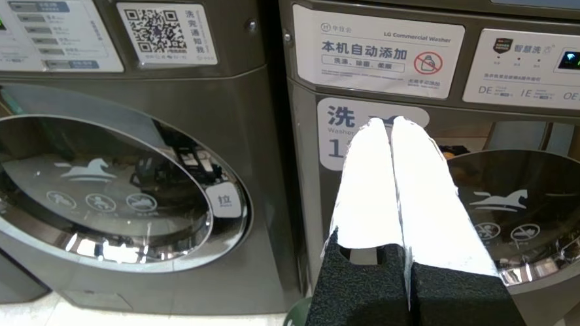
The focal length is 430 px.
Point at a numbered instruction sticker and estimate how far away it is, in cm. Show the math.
Position in the image: (371, 53)
Edge pixels: (296, 43), (455, 63)
Size in pixels = √((455 − 296)² + (63 − 43)²) = 160 px
Real size ≈ 18.8 cm
Distance from the camera = focal length × real size ÷ size in pixels = 430 × 18.8 ÷ 160 = 50.5 cm
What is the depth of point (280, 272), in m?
1.035
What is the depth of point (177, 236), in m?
0.895
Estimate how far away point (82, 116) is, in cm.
62.8
